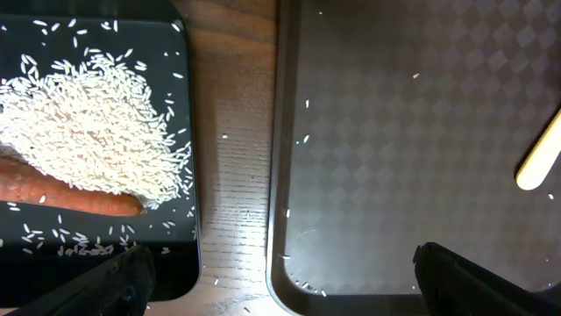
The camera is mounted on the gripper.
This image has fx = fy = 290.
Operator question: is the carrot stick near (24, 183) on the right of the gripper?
no
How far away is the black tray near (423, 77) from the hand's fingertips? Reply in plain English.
The black tray near (423, 77) lies roughly 17.3 cm from the fingertips.
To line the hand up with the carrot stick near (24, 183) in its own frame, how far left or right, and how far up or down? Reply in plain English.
The alignment correction needed for the carrot stick near (24, 183) in the gripper's own frame is 16.2 cm left and 2.0 cm down.
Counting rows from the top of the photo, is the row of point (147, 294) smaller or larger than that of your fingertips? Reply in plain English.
The row number is larger for point (147, 294).
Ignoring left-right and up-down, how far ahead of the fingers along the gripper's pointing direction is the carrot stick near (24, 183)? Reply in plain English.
The forward distance from the fingertips along the tool axis to the carrot stick near (24, 183) is 8.1 cm.
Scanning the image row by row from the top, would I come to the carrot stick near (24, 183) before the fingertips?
Yes.
